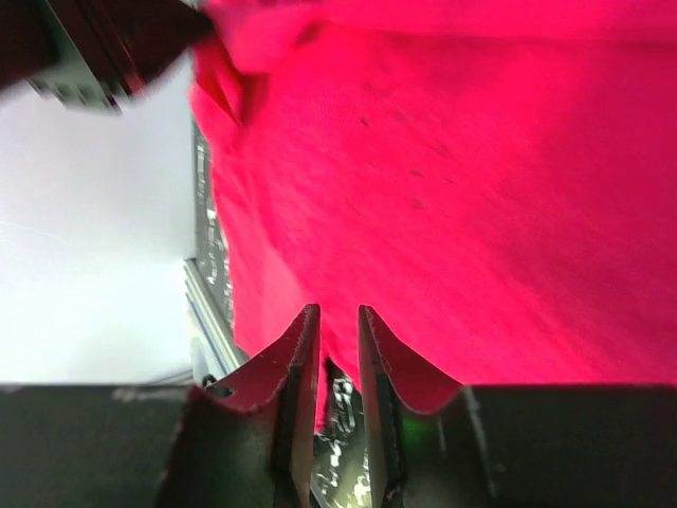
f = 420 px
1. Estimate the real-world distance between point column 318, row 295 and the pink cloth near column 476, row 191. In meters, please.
0.149 m
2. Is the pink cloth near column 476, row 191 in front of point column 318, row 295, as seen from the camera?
yes
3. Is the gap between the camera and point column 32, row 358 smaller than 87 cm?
yes
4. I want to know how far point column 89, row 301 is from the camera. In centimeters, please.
59.1 cm
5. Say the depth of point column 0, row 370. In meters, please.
0.575 m
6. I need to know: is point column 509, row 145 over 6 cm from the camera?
yes
